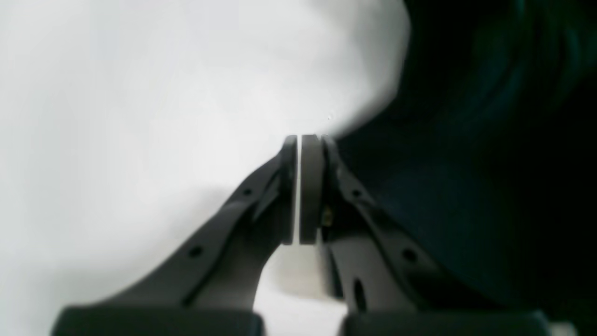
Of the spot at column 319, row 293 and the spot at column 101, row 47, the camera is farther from the spot at column 101, row 47.
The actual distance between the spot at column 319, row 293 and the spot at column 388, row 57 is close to 16.3cm.
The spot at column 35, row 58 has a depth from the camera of 23.0cm.
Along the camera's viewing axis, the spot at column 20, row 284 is 20.9cm out.
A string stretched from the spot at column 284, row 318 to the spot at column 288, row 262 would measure 3.7cm.
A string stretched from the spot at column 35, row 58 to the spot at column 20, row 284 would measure 20.2cm.
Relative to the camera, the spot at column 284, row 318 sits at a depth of 16.9cm.
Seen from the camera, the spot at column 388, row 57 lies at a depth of 17.0cm.
